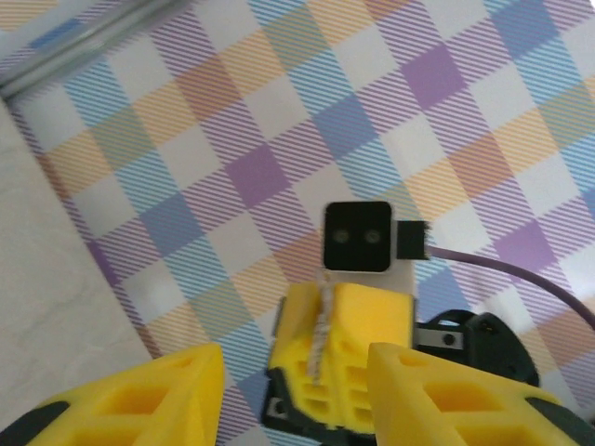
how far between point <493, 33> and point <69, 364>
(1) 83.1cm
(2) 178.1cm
1
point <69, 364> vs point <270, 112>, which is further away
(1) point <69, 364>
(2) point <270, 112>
2
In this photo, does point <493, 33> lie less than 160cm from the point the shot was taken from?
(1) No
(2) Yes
2
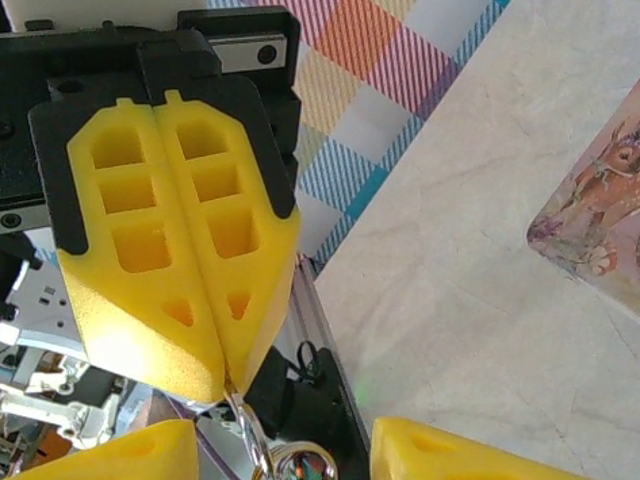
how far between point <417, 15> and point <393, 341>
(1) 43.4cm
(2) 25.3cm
1
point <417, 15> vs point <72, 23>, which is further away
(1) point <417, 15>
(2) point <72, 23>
1
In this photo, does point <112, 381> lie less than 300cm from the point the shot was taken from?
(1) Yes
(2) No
1
